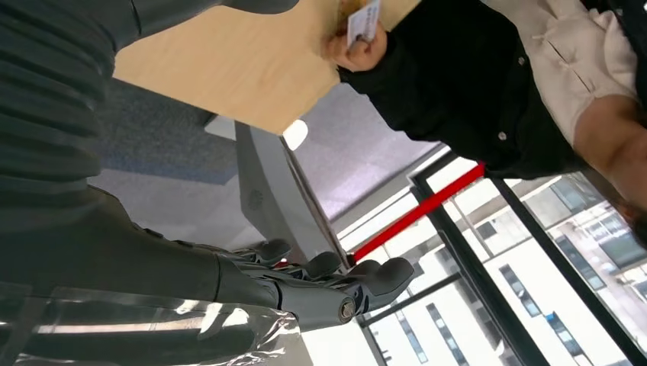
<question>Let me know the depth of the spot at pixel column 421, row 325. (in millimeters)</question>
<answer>Looks like 3728 millimeters.</answer>
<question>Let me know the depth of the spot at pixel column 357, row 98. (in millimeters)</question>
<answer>Looks like 2104 millimeters.</answer>
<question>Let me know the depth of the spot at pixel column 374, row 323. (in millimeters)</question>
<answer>Looks like 4044 millimeters.</answer>
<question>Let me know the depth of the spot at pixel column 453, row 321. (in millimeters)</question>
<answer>Looks like 3534 millimeters.</answer>
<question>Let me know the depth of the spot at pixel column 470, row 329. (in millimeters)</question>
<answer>Looks like 3427 millimeters.</answer>
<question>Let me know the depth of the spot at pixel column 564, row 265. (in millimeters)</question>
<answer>Looks like 2866 millimeters.</answer>
